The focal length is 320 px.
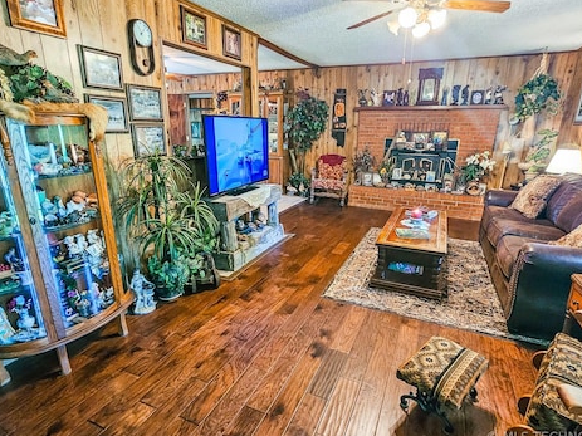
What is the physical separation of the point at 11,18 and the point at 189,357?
84.9 inches

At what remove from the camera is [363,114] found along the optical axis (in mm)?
5692

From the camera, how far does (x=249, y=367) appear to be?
184 cm

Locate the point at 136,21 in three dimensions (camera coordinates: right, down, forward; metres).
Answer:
(-1.16, -1.47, 2.37)

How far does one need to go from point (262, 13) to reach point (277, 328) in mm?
2863

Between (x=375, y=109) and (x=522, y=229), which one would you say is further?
(x=375, y=109)

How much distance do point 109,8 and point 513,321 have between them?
11.5 ft

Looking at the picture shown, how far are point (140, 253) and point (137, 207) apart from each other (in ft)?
1.54

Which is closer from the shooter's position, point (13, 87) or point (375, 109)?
point (13, 87)

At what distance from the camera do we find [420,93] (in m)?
5.30

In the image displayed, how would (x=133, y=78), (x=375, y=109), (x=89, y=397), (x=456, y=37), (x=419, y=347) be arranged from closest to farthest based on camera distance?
(x=89, y=397)
(x=419, y=347)
(x=133, y=78)
(x=456, y=37)
(x=375, y=109)

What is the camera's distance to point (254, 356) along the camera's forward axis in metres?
1.94

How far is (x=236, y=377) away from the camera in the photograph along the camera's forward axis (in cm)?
176

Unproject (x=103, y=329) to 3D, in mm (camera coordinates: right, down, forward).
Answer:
(-1310, 782, 2190)

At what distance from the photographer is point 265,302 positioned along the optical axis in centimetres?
256

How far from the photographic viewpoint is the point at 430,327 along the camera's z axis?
2243 mm

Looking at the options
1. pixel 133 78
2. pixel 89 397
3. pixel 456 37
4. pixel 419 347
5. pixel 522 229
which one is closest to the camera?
pixel 89 397

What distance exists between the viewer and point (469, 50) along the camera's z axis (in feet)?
14.7

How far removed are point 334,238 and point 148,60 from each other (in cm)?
273

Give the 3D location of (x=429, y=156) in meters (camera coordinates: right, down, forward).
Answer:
(2.34, -1.04, 5.39)

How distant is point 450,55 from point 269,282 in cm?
442

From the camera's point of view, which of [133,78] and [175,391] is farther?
[133,78]

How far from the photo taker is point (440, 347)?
1.60 m
